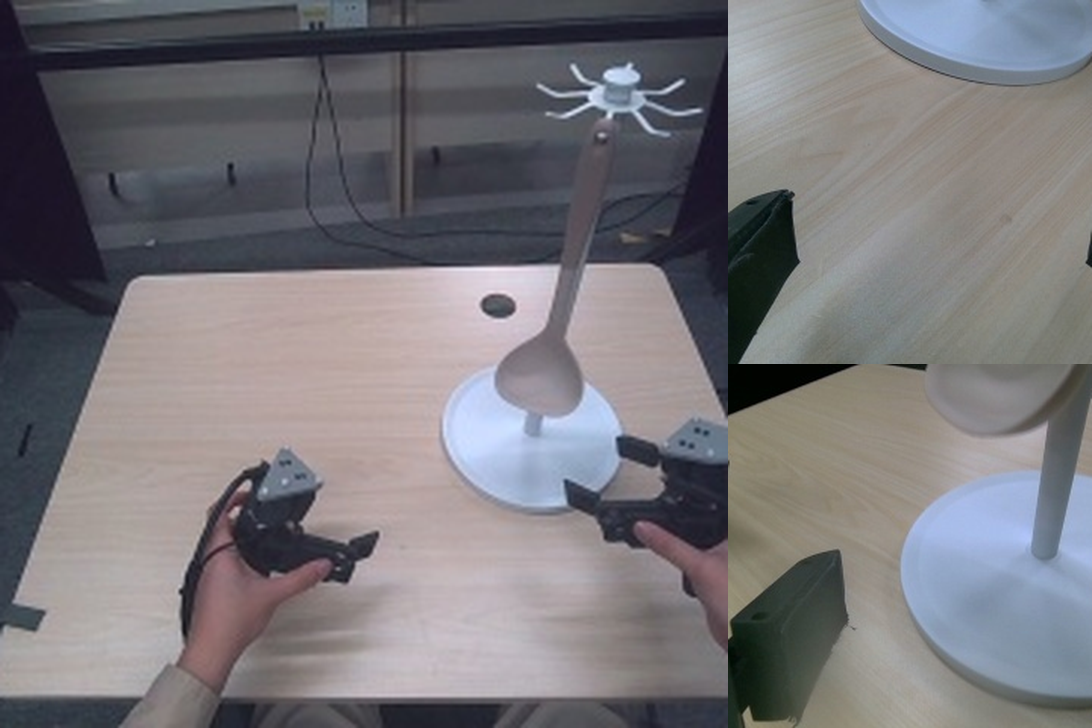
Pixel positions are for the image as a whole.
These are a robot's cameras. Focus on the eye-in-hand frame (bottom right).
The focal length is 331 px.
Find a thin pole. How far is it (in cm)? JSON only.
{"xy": [1060, 478], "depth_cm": 18.8}
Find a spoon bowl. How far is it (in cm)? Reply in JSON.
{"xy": [997, 393], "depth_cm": 15.2}
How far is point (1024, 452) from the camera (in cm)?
36.1
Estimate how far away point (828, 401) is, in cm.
53.8
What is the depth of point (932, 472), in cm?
34.8
